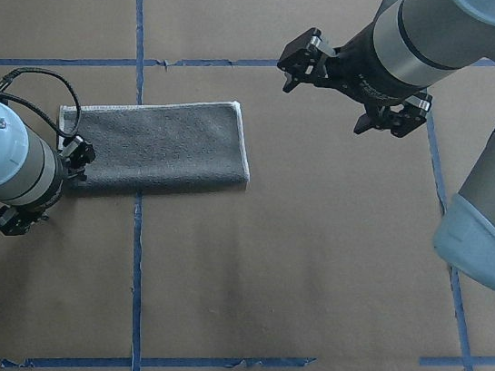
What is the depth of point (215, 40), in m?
0.91
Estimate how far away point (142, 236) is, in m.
0.81
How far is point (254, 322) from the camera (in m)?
0.77
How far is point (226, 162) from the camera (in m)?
0.83
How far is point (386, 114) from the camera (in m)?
0.67
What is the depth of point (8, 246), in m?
0.80
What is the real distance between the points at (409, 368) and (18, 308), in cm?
47.5
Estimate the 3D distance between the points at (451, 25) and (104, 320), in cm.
51.8
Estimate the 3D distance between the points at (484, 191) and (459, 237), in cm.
3.8
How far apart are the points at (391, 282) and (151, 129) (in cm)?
36.1
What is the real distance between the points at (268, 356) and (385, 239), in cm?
21.4
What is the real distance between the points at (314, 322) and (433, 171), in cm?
26.1
